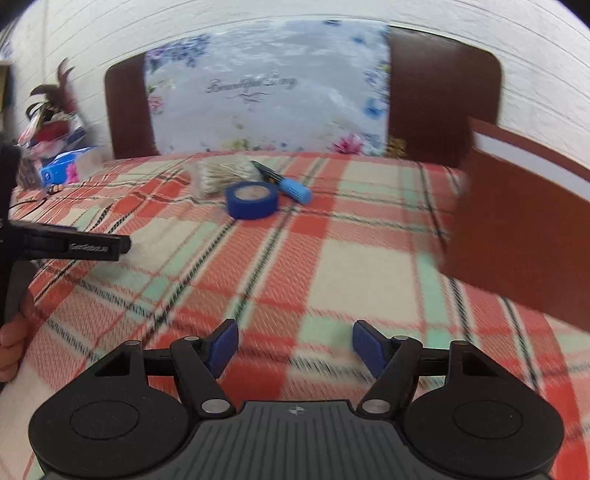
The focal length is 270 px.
<question>How far from the brown box @ (524, 236) is the surface at (313, 249)? A rough figure will do.</question>
<answer>6 inches</answer>
<question>camera to the brown box @ (524, 236) distance pls
A rough figure will do.</question>
<answer>5 inches</answer>
<question>Estimate the real-world distance between the surface at (454, 75) and the surface at (317, 201). A rough figure will do.</question>
<answer>13 inches</answer>
<question>Give me the depth of the surface at (279, 221). A rough figure will do.</question>
<answer>10 inches</answer>
<question>Give me the range from the camera to the surface at (113, 312). A rough figure will do.</question>
<answer>6 inches</answer>
<question>What distance is the surface at (313, 249) from the camera at? A rough figure will do.</question>
<answer>9 inches</answer>
<question>Give the depth of the surface at (454, 75) relative to the camera. A rough figure will do.</question>
<answer>13 inches</answer>
<question>Compare the surface at (317, 201) with the surface at (280, 238): which one is closer to the camera?</question>
<answer>the surface at (280, 238)</answer>
